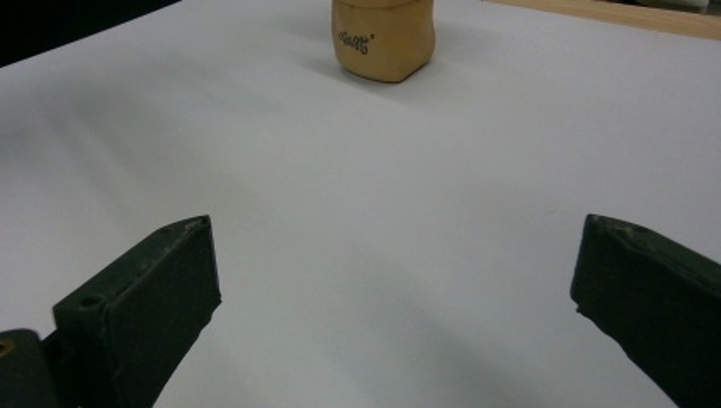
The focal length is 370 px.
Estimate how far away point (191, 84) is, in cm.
34.6
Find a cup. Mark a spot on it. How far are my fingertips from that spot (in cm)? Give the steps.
Where the fingertips would meet: at (388, 232), depth ≈ 11.2 cm
Cup: at (383, 38), depth ≈ 26.3 cm
Ahead = object depth − fingertip depth = 26.3 − 11.2 = 15.1 cm
Right of the fingertips ≈ 0.8 cm
Down from the fingertips ≈ -12.8 cm
Distance = √(ahead² + right² + down²) = √(15.1² + 0.8² + (-12.8)²) = 19.8 cm
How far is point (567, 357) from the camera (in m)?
0.138
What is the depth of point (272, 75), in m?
0.334
